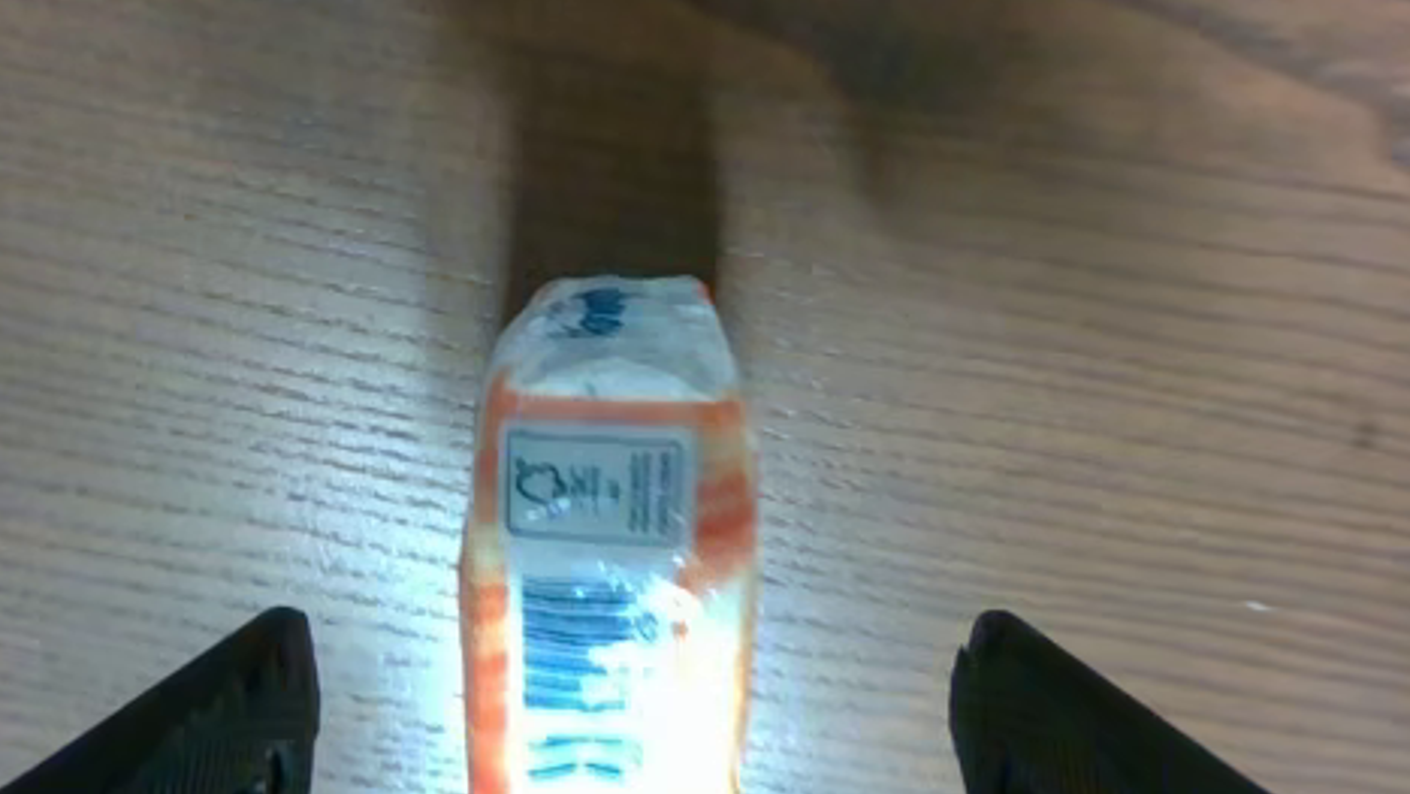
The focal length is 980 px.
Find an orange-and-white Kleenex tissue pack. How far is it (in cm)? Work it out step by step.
Pixel: (608, 569)
Endpoints: (463, 569), (756, 569)
Span in the image = 756 - 463 = 293 px
Physical span ≈ 2.9 cm
Depth = focal length · physical span / span in the image = 980 · 2.9 / 293 = 9.7 cm
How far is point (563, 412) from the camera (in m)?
0.094
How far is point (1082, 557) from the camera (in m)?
0.153
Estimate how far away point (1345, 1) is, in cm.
13.2
